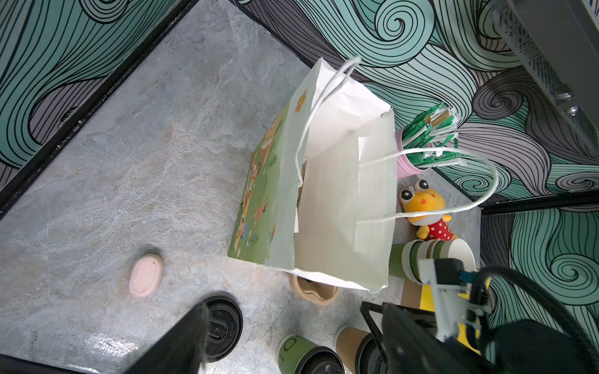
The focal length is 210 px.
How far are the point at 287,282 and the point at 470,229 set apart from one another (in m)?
0.736

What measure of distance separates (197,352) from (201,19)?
1.953 feet

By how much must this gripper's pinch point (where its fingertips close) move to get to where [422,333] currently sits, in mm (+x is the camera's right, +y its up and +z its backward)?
(46, 4, 20)

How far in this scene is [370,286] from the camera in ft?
0.746

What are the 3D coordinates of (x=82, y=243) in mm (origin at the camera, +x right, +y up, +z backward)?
(-317, -70, -312)

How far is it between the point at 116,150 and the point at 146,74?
15.2cm

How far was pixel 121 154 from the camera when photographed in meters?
0.355

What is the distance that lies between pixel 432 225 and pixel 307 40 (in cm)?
58.7

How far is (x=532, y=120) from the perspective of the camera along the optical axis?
0.537 metres

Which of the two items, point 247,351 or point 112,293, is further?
point 247,351

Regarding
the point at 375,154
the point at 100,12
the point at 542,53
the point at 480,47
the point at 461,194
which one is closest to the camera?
the point at 375,154

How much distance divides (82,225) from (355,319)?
0.541m

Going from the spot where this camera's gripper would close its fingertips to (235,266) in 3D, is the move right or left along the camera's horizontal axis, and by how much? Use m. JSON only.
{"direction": "left", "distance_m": 0.111}

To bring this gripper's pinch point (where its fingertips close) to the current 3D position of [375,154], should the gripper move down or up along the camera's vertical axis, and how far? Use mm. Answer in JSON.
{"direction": "up", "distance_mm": 98}

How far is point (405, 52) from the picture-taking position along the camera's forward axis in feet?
1.680

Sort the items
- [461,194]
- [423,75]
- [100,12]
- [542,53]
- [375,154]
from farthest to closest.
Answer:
[461,194] > [423,75] > [100,12] > [542,53] > [375,154]

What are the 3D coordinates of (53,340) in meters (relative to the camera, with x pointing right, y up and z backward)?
(-0.325, -0.185, -0.280)

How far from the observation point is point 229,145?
43.9 centimetres

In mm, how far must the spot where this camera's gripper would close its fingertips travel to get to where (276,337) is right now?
375

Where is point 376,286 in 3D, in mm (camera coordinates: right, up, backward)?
(88, -94, -225)

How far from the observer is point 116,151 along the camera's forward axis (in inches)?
13.90

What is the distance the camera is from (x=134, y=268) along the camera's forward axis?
313 mm

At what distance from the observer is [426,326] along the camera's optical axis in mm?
290

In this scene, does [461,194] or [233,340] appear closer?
[233,340]

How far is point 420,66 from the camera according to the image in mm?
527

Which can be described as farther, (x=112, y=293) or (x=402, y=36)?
(x=402, y=36)

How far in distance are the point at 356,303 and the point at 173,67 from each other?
0.621 meters
